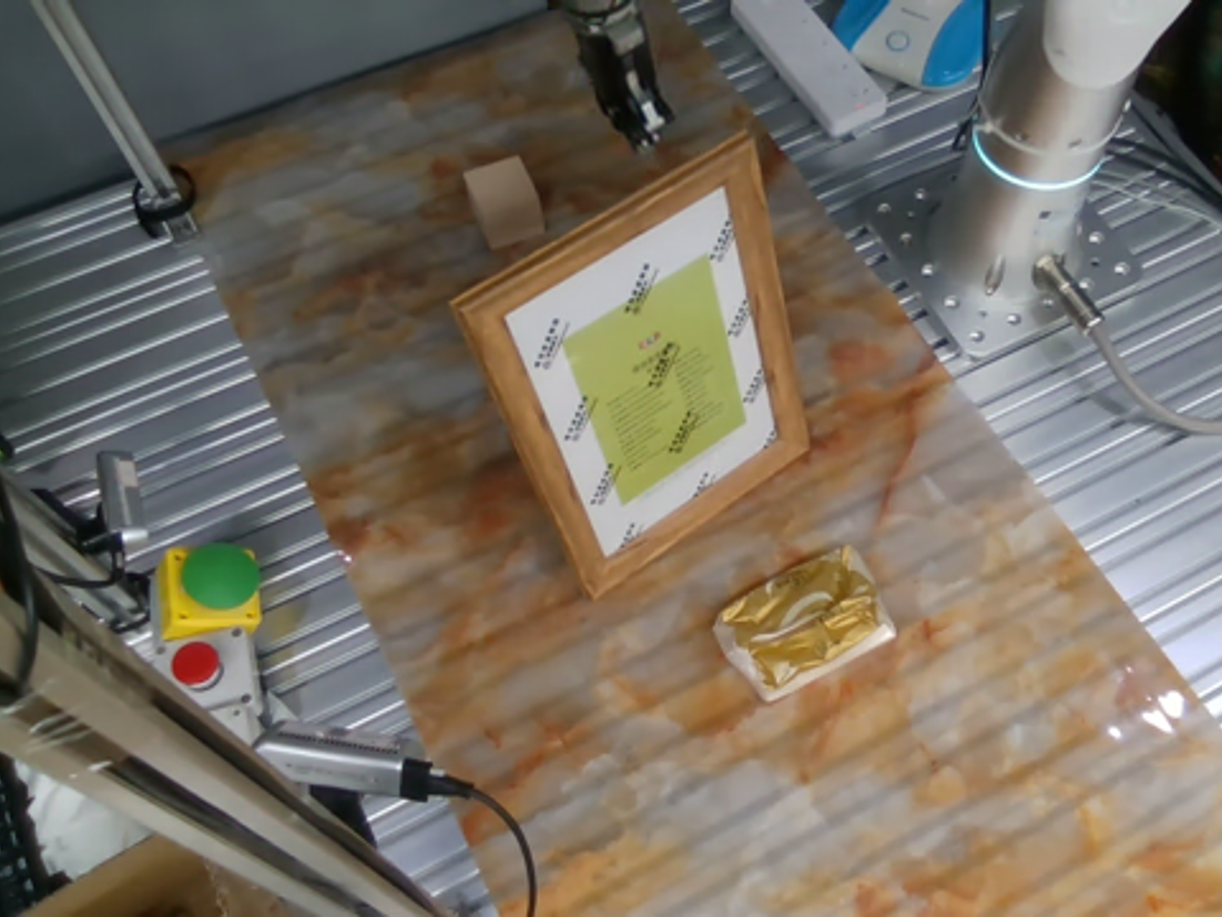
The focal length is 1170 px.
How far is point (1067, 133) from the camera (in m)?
1.02
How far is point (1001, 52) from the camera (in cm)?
101.0
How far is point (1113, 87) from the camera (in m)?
0.98
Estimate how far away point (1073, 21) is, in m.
0.90
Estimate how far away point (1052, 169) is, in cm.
105.7
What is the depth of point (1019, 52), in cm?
97.9
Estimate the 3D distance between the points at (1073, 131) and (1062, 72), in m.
0.07
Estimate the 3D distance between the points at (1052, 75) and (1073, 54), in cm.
3.0
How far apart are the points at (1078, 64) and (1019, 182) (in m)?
0.15
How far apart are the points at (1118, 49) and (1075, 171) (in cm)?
15.1
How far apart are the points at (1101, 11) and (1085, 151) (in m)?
0.17
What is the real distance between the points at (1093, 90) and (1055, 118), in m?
0.04
